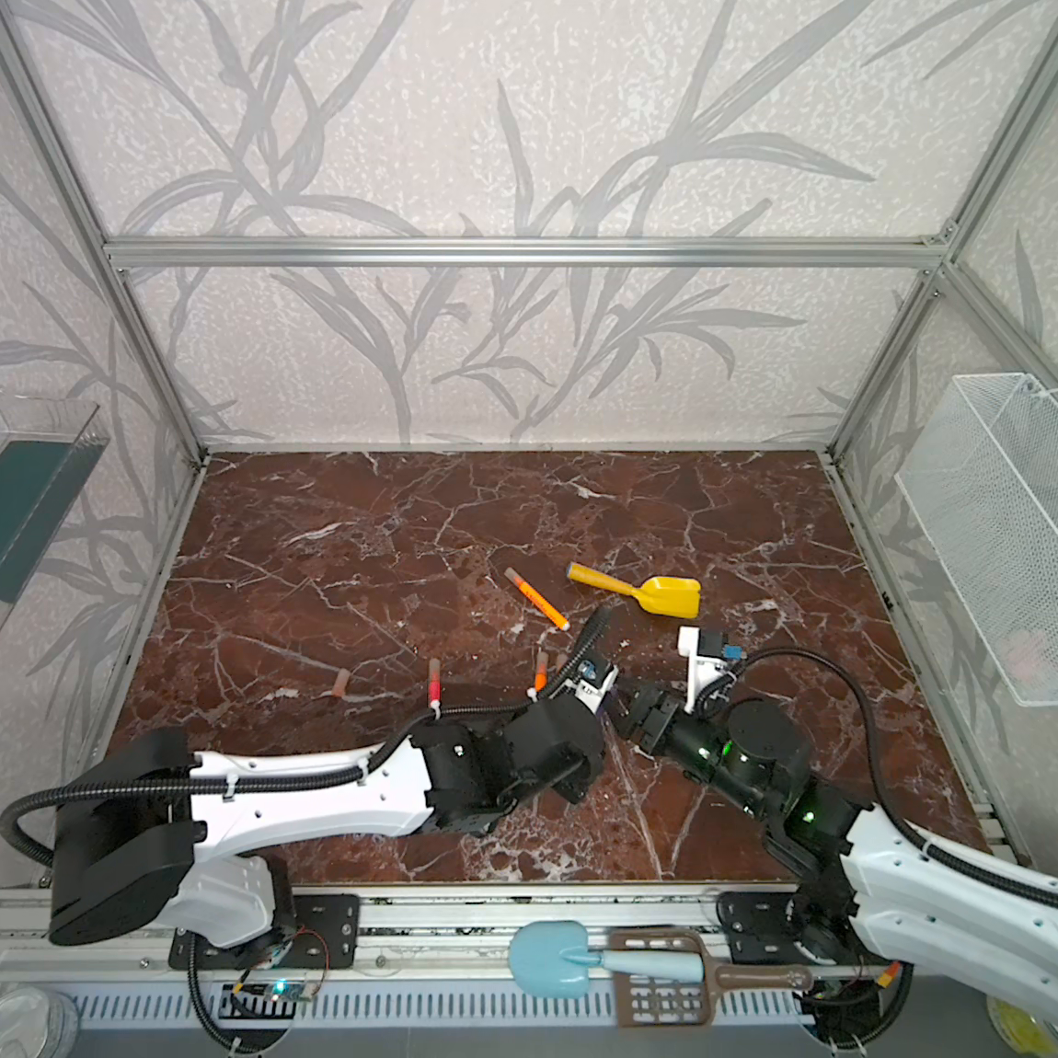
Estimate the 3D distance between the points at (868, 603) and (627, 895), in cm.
57.6
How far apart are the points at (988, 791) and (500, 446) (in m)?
0.891
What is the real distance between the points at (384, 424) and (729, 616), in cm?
67.6
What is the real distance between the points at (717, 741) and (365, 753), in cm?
36.5
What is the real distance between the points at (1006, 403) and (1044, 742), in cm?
41.9
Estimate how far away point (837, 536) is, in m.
1.122
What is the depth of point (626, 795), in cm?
85.1
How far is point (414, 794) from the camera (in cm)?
51.8
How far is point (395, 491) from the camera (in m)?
1.183
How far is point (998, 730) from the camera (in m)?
0.905
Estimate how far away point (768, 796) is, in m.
0.645
